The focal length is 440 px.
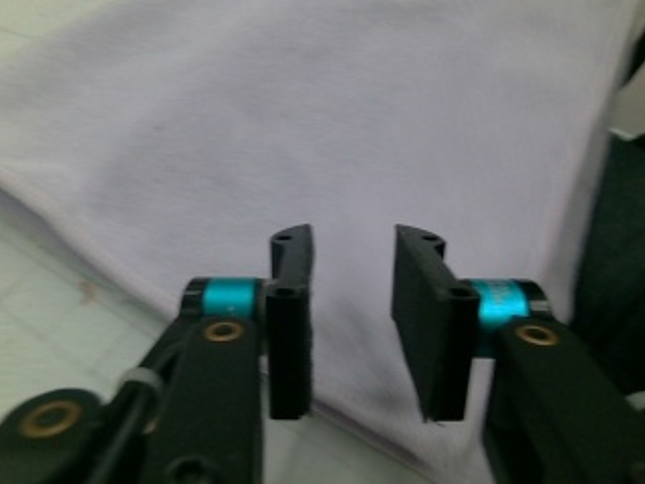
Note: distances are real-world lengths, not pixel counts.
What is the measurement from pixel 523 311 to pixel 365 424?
3.12 inches

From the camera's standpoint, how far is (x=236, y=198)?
18.9cm

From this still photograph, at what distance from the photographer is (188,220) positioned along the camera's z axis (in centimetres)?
18.0

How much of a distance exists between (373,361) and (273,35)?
0.193 m

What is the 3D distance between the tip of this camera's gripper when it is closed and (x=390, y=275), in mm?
67

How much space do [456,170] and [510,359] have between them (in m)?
0.161

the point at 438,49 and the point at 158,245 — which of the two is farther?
the point at 438,49

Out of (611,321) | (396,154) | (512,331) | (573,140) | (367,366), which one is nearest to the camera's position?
(512,331)

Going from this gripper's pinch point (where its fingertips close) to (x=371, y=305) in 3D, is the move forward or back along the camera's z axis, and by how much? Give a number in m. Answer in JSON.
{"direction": "forward", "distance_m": 0.054}

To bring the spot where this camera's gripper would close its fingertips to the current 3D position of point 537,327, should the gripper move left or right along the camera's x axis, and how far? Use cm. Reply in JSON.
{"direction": "right", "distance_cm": 3.0}

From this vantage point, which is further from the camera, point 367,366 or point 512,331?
point 367,366

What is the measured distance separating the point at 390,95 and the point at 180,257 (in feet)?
0.469

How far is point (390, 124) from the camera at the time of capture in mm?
227

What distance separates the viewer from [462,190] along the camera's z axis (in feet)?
0.685

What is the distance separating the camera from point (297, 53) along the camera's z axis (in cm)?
24.6

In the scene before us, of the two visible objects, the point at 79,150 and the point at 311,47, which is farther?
the point at 311,47

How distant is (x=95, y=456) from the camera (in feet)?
0.173

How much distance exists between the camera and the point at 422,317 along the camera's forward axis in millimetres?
88

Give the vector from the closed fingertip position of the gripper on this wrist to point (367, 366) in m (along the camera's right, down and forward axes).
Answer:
(0.009, 0.035, 0.038)

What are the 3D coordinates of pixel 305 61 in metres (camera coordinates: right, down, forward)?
(-0.010, -0.101, 0.244)

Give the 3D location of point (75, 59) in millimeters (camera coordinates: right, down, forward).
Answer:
(-128, -95, 222)

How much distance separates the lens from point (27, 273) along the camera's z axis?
0.162 metres

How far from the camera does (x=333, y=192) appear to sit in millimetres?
198

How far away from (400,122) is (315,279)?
10.5cm

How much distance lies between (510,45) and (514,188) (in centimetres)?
12.0

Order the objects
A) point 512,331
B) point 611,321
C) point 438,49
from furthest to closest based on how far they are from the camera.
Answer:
point 611,321
point 438,49
point 512,331

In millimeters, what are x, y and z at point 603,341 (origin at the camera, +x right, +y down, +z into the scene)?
(197, 70, 310)
